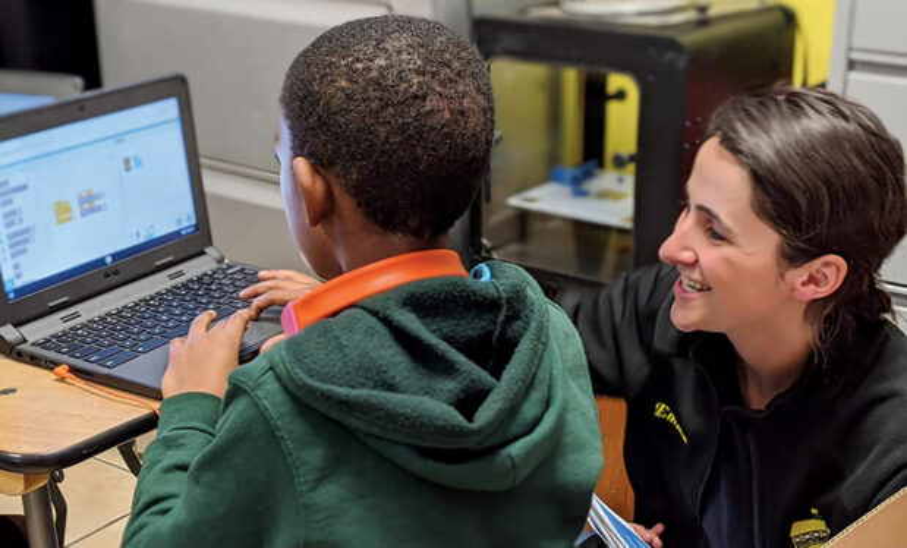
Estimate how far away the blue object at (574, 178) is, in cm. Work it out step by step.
Edges: (550, 174), (595, 174)
True size ≈ 9.2 cm
Size in pixels = 595 - 550 = 45 px
Focal length ≈ 1100 px
Depth = focal length · true size / size in pixels = 1100 · 9.2 / 45 = 224.9 cm
